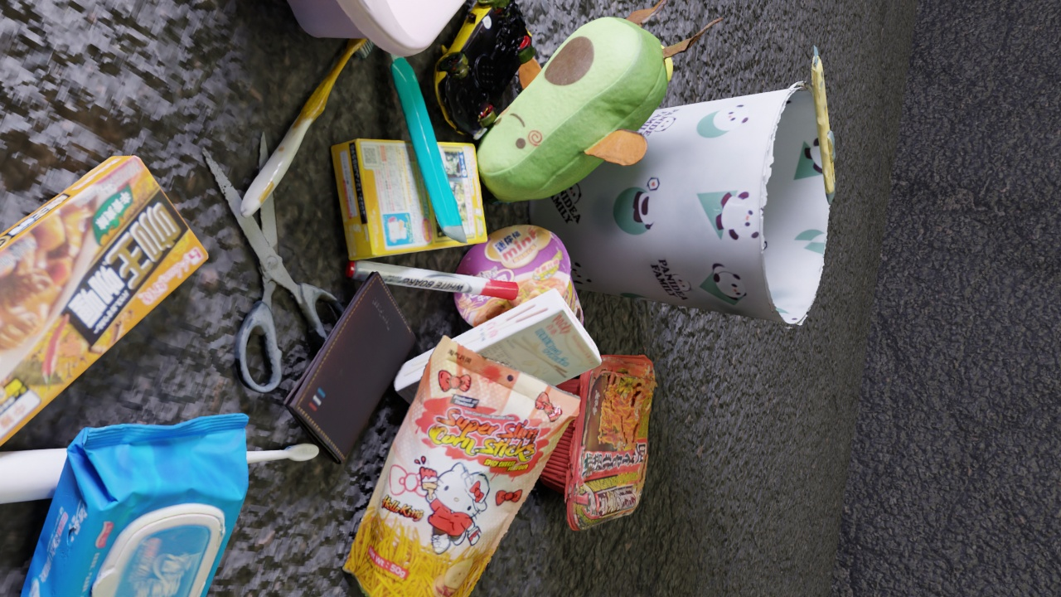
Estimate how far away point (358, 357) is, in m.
0.564
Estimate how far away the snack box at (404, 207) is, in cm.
61.0
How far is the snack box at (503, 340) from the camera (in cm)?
63.9
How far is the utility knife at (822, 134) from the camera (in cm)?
72.6
